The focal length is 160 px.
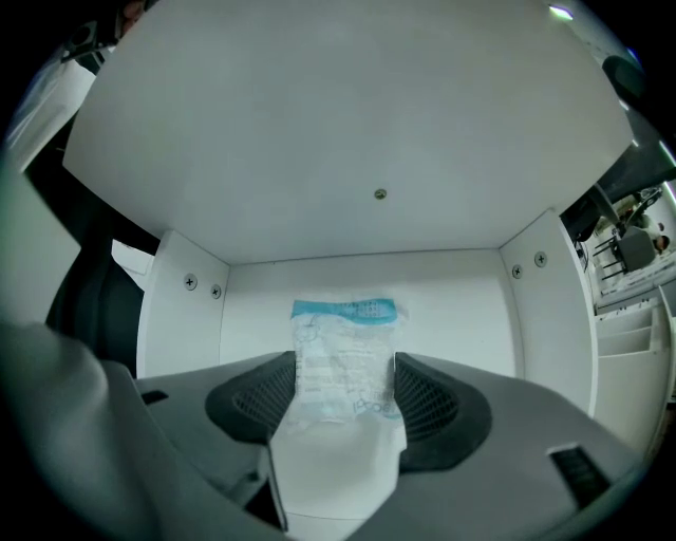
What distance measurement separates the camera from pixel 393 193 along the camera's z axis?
8.5 cm

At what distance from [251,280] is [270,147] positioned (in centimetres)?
13.5

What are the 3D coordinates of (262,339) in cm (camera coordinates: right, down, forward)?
(-7.5, 6.3, 13.8)

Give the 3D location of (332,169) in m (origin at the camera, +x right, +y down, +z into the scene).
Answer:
(-0.004, -0.052, 0.070)

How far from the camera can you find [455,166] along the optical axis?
6.4 cm

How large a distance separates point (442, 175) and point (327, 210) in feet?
0.230

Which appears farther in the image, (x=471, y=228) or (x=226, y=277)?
(x=226, y=277)

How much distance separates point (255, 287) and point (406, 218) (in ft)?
0.509

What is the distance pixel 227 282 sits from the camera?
155 millimetres

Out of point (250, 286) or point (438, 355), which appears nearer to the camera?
point (438, 355)

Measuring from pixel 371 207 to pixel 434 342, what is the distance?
12.6cm

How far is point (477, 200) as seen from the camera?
0.082 metres

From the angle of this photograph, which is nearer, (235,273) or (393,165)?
(393,165)

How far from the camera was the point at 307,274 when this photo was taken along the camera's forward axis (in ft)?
0.507

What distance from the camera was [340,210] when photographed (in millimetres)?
97

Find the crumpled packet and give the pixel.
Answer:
(345, 329)

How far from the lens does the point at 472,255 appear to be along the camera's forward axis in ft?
0.479

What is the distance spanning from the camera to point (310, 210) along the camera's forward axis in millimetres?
96
